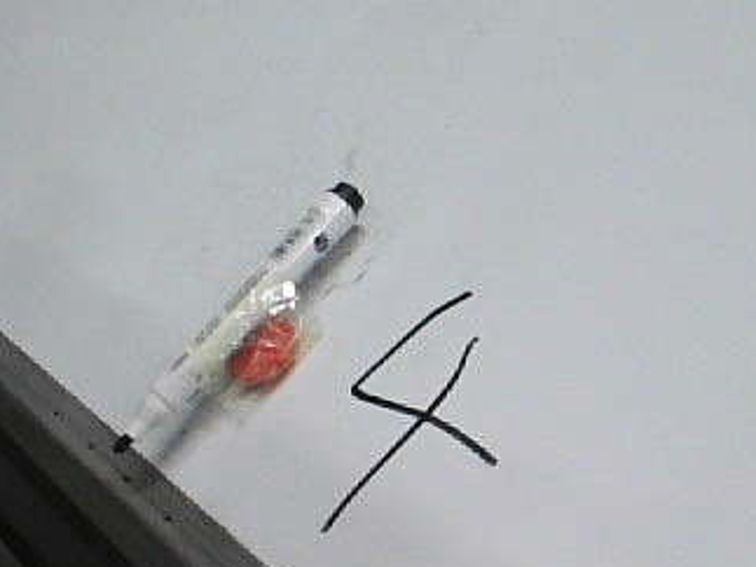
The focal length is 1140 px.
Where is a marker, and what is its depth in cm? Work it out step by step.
Position in the image: (197, 371)
Endpoints: (143, 434), (357, 192)
Size in pixels = sqrt((357 - 143)^2 + (434 - 192)^2) = 323 px
Physical size ≈ 12.2 cm
Distance = focal length * physical size / size in pixels = 1140 * 12.2 / 323 = 43.1 cm
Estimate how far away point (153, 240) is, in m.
0.513
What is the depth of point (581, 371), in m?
0.346
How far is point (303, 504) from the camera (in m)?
0.380
